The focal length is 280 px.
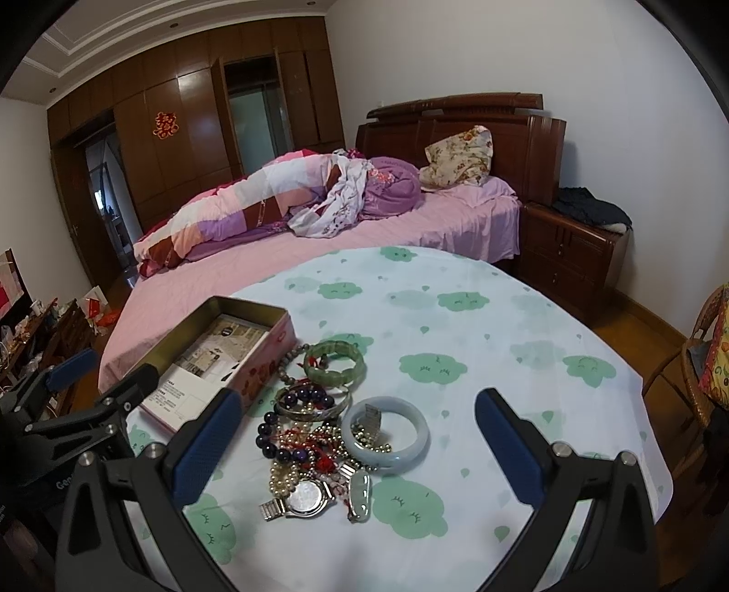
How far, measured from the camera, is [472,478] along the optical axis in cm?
16.8

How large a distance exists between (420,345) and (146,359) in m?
0.33

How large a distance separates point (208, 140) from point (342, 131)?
63.51 inches

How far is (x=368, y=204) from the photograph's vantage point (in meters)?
1.13

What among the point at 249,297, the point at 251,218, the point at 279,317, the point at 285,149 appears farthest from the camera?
the point at 285,149

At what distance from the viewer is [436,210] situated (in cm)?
116.5

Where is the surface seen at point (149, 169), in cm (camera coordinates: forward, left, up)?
(209.3, 226.3, 140.4)

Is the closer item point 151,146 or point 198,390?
point 198,390

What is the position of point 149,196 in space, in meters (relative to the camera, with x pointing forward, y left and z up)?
(2.227, 2.307, 1.126)

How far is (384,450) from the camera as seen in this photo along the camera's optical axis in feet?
0.67

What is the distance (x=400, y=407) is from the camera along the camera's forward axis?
0.23 metres

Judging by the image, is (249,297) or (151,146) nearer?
(249,297)

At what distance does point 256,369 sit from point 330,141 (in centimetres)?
341.3

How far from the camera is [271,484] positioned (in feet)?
0.59

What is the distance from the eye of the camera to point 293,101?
2.50 metres

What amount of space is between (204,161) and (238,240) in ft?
7.01

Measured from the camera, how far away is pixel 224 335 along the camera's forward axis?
0.36 meters

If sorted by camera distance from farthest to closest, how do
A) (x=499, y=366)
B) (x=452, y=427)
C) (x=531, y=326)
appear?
1. (x=531, y=326)
2. (x=499, y=366)
3. (x=452, y=427)

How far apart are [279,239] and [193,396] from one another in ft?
3.00

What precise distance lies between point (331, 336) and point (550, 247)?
1206mm

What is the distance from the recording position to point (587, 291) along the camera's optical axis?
0.94 meters

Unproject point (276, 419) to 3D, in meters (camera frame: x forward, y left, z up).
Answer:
(0.233, 0.082, -0.115)
